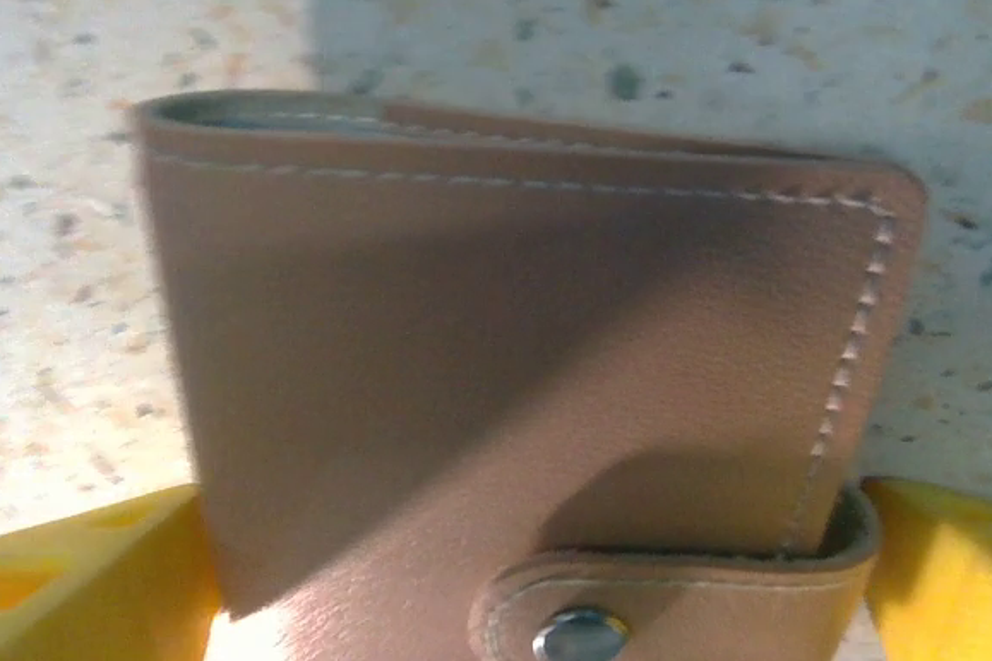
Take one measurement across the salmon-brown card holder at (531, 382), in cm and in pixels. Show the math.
Physical span: about 6.9 cm
Edges: (182, 382), (878, 382)
Span in pixels = 878 - 182 = 696 px
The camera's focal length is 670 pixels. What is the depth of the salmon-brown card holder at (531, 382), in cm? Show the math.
Depth = focal length * physical span / span in pixels = 670 * 6.9 / 696 = 6.6 cm
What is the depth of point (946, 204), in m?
0.074
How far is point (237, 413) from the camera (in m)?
0.068
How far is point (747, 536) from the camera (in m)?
0.071
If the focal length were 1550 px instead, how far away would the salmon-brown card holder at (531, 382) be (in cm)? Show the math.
Depth = focal length * physical span / span in pixels = 1550 * 6.9 / 696 = 15.4 cm
